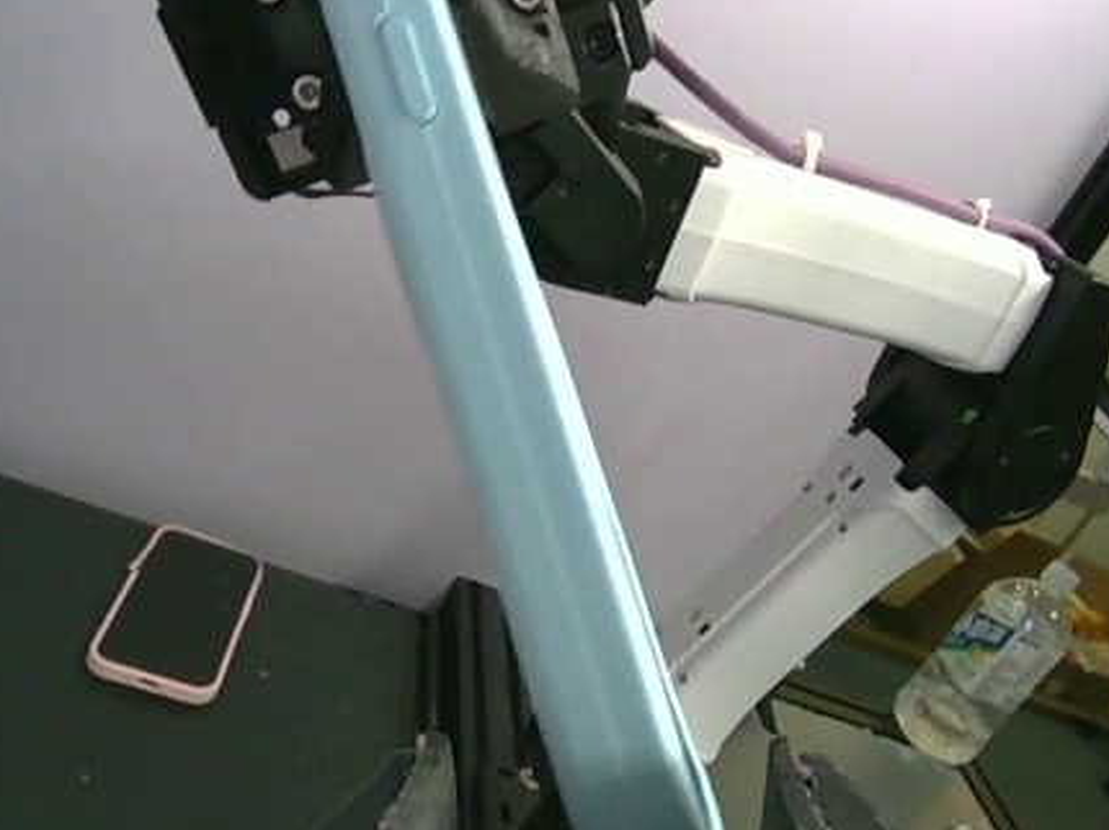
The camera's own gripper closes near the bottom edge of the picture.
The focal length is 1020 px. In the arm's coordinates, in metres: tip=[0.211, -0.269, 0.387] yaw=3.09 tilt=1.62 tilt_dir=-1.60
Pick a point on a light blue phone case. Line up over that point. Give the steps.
Light blue phone case: at (633, 779)
Going straight down, the gripper lands at: (611, 802)
Gap right in the picture: about -0.001 m
Gap up in the picture: about -0.002 m
Picture right, in the arm's axes = (cos(yaw), sin(yaw)) = (cos(3.09), sin(3.09)) = (-0.999, 0.052)
Picture up, in the arm's axes = (-sin(yaw), cos(yaw)) = (-0.052, -0.999)
Move = gap right * picture right + gap up * picture up = -0.001 * (-0.999, 0.052) + (-0.002) * (-0.052, -0.999) = (0.001, 0.002) m
Target = tip + move = (0.211, -0.269) + (0.001, 0.002) = (0.212, -0.267) m
Distance to move = sqrt(0.001^2 + 0.002^2) = 0.002 m
Lined up before moving (within 0.02 m)? 0.002 < 0.02, so yes
